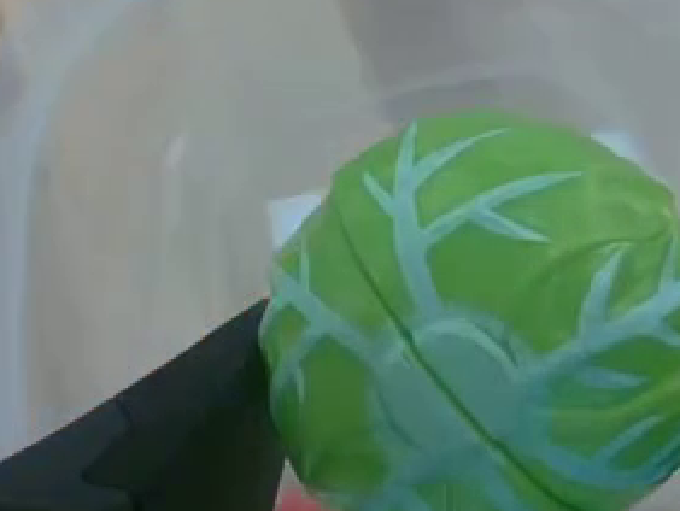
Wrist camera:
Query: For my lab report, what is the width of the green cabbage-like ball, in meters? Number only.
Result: 0.045
